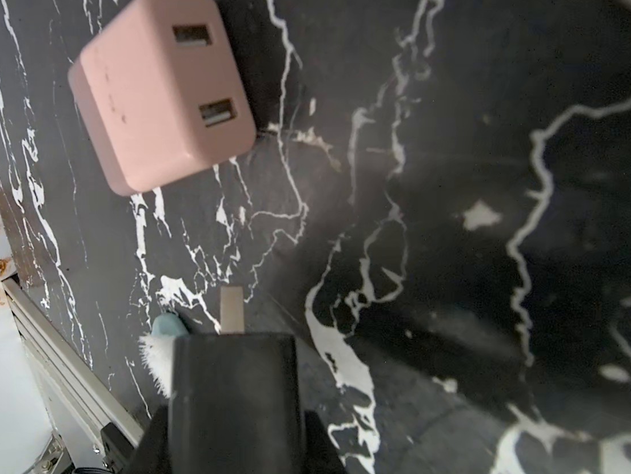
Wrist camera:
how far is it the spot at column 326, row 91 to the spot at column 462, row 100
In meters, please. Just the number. 0.029
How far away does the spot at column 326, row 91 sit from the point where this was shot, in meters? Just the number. 0.090
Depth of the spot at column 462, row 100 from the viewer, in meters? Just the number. 0.077
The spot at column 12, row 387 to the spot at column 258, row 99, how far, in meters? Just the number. 0.536
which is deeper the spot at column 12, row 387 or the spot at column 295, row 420 spot at column 12, row 387
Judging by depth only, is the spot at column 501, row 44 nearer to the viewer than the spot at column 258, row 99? Yes.
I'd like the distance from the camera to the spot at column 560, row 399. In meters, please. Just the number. 0.090
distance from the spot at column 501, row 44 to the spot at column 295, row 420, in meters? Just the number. 0.073
